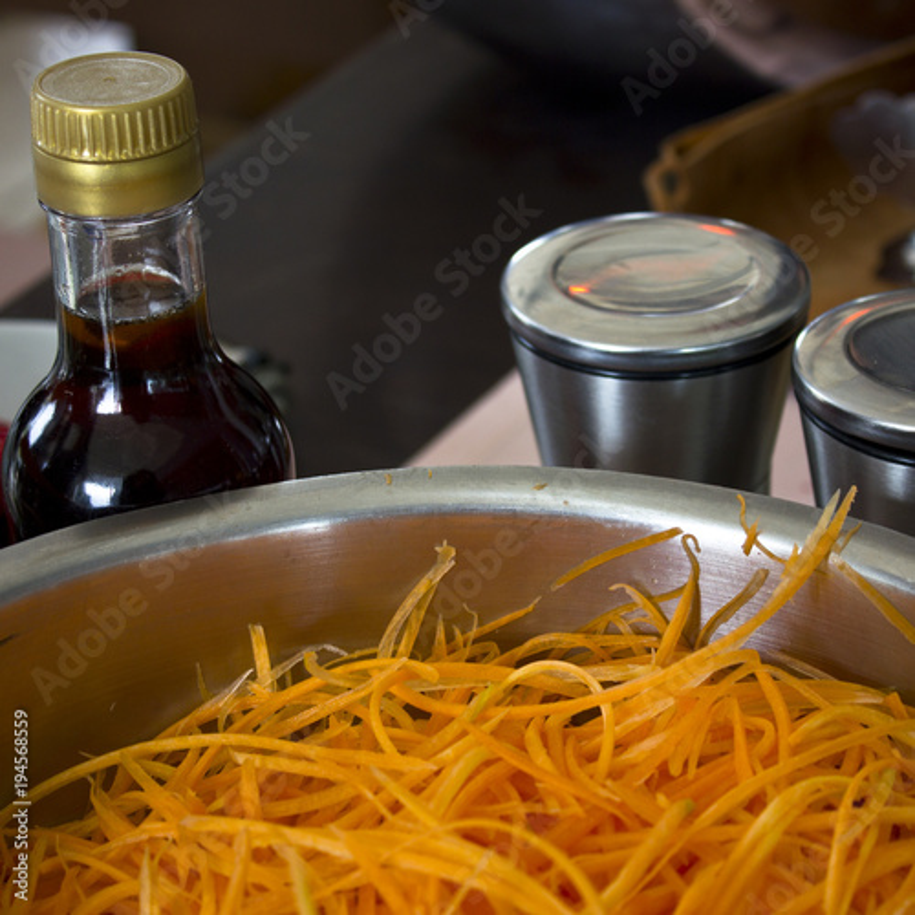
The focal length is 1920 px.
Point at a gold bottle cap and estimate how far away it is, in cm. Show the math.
Position in the image: (114, 134)
Edge pixels: (32, 129), (198, 139)
Apparent size = √((198 - 32)² + (139 - 129)²) = 166 px
True size ≈ 2.9 cm
Distance = focal length · true size / apparent size = 1920 · 2.9 / 166 = 33.5 cm
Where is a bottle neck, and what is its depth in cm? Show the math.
Position in the image: (127, 282)
Edge pixels: (59, 308), (202, 255)
Apparent size = √((202 - 59)² + (308 - 255)²) = 153 px
True size ≈ 2.9 cm
Distance = focal length · true size / apparent size = 1920 · 2.9 / 153 = 36.4 cm
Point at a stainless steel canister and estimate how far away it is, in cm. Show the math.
Position in the image: (656, 344)
Edge pixels: (505, 304), (787, 377)
Apparent size = √((787 - 505)² + (377 - 304)²) = 291 px
True size ≈ 6.3 cm
Distance = focal length · true size / apparent size = 1920 · 6.3 / 291 = 41.6 cm
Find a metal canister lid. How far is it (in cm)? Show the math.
Position in the image: (656, 293)
Edge pixels: (502, 293), (809, 293)
Apparent size = 809 - 502 = 307 px
True size ≈ 6.7 cm
Distance = focal length · true size / apparent size = 1920 · 6.7 / 307 = 41.9 cm
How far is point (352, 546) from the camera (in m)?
0.372
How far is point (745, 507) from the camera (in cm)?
36.5
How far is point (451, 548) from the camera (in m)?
0.368
